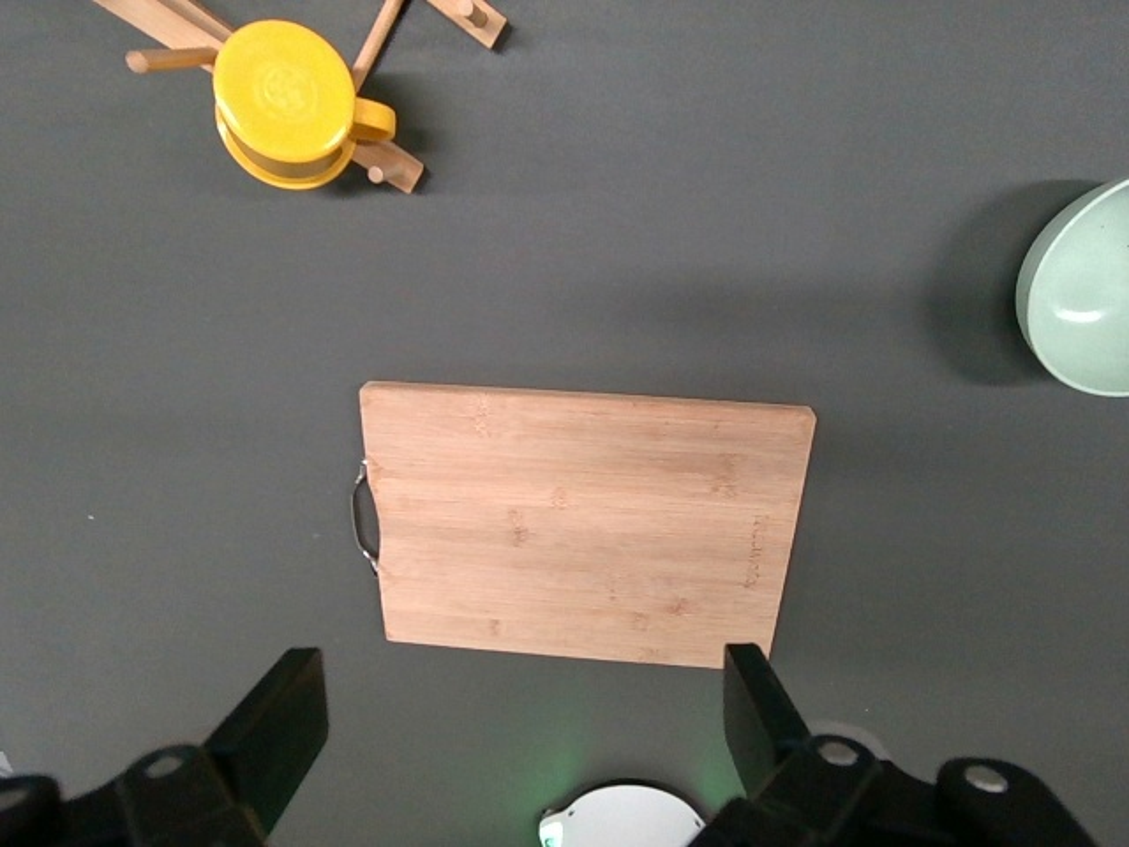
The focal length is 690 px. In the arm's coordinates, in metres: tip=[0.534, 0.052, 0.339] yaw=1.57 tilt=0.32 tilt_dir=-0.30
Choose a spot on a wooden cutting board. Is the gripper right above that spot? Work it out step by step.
Wooden cutting board: at (586, 528)
Where the gripper would land: (600, 332)
Offset right in the picture ≈ -0.011 m
Offset up in the picture ≈ -0.152 m
Picture right, in the arm's axes = (cos(yaw), sin(yaw)) = (cos(1.57), sin(1.57)) = (0.001, 1.000)
Picture up, in the arm's axes = (-sin(yaw), cos(yaw)) = (-1.000, 0.001)
Move = offset right * picture right + offset up * picture up = -0.011 * (0.001, 1.000) + (-0.152) * (-1.000, 0.001) = (0.152, -0.011) m
Target = tip + move = (0.534, 0.052) + (0.152, -0.011) = (0.686, 0.041) m
Distance to move = sqrt(0.152^2 + (-0.011)^2) = 0.152 m
Lined up (within 0.02 m)? 0.152 >= 0.02, so no
